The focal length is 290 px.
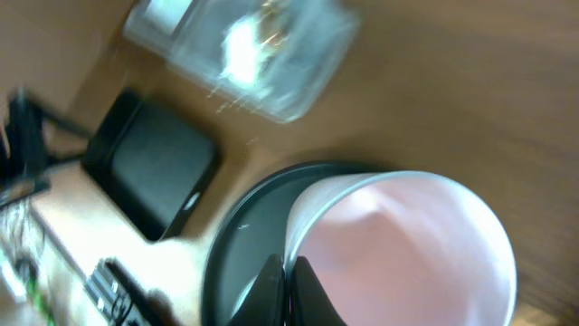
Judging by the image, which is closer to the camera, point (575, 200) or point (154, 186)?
point (575, 200)

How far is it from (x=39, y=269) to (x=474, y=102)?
2.715 feet

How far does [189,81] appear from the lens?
0.554 metres

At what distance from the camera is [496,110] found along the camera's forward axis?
0.351m

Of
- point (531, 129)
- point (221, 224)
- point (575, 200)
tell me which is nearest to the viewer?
point (575, 200)

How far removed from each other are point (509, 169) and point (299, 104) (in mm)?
280

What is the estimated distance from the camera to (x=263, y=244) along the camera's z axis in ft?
1.380

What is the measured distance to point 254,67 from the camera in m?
0.467

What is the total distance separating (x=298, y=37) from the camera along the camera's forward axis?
453 mm

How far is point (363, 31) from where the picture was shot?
0.442 m

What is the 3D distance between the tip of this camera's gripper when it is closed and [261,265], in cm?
34.1

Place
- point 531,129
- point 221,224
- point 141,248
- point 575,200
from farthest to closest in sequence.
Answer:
point 141,248 > point 221,224 > point 531,129 > point 575,200

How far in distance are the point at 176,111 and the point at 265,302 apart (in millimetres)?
540

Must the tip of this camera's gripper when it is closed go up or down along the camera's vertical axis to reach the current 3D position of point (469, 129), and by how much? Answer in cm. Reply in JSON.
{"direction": "up", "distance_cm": 7.4}

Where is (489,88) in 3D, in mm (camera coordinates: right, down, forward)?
(251, -91, 359)

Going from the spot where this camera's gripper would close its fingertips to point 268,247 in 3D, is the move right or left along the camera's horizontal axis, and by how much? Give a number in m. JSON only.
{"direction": "left", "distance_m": 0.026}

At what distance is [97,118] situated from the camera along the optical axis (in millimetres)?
634

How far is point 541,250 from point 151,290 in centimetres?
53.5

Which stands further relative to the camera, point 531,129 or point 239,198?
point 239,198

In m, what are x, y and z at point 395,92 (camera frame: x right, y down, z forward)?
(0.150, -0.095, 0.402)

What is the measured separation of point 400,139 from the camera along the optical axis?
38.6cm

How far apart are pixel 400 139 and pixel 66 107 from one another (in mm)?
728

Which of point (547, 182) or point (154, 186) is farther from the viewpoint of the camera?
point (154, 186)

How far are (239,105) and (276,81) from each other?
7.9 centimetres

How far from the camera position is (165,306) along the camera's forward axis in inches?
18.22

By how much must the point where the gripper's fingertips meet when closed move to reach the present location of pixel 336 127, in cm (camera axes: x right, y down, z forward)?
(7.1, -8.5, 32.9)

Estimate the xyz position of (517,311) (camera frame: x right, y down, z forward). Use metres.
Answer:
(0.239, 0.155, 0.301)
